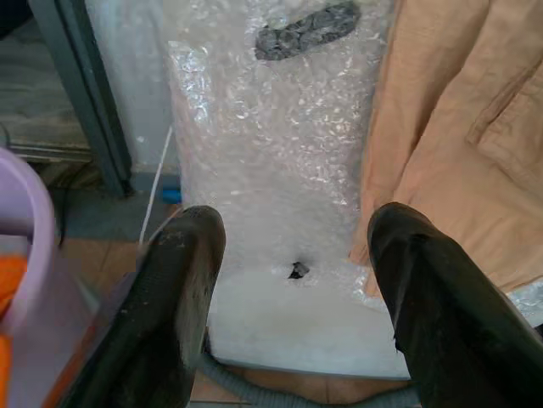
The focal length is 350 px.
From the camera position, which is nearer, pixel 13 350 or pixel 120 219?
pixel 13 350

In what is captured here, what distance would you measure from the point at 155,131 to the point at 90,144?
172mm

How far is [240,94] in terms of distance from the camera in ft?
0.66

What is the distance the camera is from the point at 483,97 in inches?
7.08

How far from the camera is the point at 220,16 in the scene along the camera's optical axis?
6.90 inches

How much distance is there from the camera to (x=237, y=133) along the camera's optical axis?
8.53 inches

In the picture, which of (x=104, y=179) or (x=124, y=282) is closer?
(x=124, y=282)

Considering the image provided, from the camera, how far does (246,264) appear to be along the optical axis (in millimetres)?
337

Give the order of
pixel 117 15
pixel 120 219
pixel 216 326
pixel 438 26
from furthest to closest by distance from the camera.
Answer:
pixel 120 219
pixel 117 15
pixel 216 326
pixel 438 26

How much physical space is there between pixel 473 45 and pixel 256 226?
187mm

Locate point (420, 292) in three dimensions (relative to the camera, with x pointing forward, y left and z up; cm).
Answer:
(7.1, -3.0, -1.9)

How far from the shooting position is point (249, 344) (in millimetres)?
625

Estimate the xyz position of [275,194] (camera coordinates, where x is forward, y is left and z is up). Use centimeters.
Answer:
(25.1, -0.1, 0.6)

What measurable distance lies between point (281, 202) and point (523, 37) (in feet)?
0.55

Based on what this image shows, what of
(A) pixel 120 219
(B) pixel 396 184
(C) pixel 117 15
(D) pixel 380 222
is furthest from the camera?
(A) pixel 120 219

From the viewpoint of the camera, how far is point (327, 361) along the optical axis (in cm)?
67.4

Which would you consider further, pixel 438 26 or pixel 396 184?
pixel 396 184

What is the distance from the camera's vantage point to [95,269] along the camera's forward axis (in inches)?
35.03

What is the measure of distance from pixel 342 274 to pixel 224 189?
5.31 inches

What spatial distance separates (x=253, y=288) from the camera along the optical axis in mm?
391

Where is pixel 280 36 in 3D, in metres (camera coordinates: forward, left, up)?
(0.177, -0.003, 0.085)

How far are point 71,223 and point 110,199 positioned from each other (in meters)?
0.12

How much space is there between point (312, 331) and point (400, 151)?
399mm
